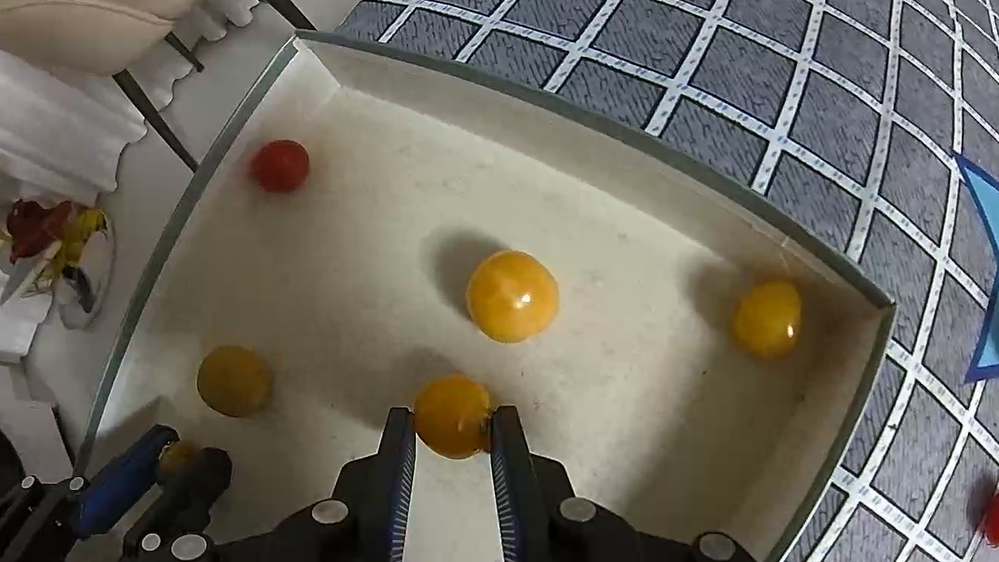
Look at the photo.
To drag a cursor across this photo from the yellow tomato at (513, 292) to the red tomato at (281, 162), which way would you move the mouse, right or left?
Left
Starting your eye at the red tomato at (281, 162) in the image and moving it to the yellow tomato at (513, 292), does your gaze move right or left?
Right
